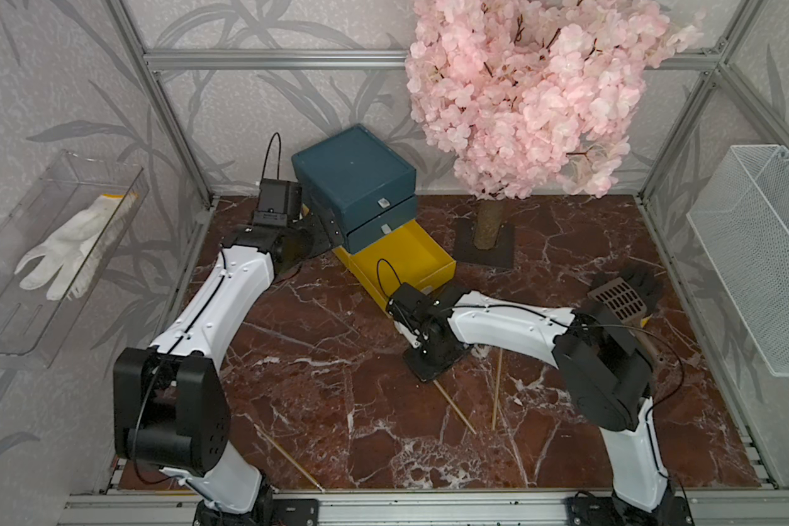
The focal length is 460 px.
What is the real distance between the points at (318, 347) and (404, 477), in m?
0.300
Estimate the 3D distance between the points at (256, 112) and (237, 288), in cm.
65.5
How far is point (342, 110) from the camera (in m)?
1.085
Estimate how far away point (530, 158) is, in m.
0.715
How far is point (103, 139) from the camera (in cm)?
87.4
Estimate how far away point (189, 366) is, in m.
0.444
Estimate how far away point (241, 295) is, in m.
0.548
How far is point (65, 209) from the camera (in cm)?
77.4
